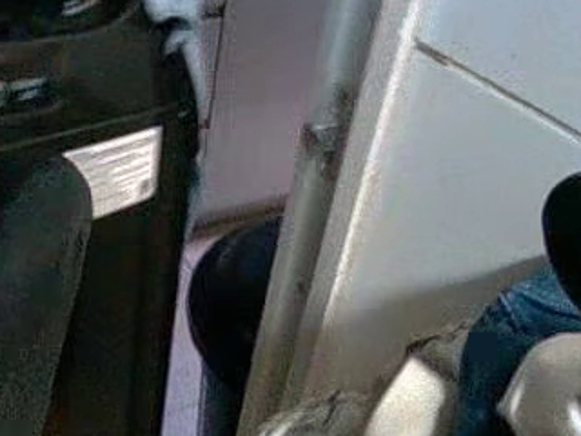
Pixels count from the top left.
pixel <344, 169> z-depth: 383 millimetres
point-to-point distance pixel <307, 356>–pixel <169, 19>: 216 millimetres
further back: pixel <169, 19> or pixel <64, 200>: pixel <169, 19>
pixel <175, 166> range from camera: 415 millimetres
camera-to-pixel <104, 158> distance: 377 millimetres
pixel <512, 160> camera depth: 311 millimetres
